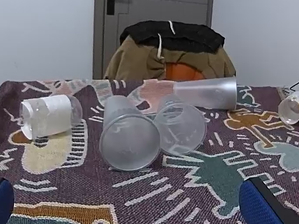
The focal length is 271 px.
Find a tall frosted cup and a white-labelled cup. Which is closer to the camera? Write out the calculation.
Tall frosted cup: pixel (204, 93), depth ~ 60.5 cm
White-labelled cup: pixel (49, 115), depth ~ 43.6 cm
Depths: 43.6 < 60.5
Closer: white-labelled cup
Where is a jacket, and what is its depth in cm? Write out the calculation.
Location: (171, 54)
Edge pixels: (113, 52), (223, 48)
Apparent size = sqrt((223 - 113)**2 + (52 - 48)**2) = 110 px
True size ~ 51.1 cm
Distance = focal length * true size / apparent size = 271 * 51.1 / 110 = 125.9 cm
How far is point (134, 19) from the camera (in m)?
1.812
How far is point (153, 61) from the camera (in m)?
1.229
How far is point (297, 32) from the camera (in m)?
1.060
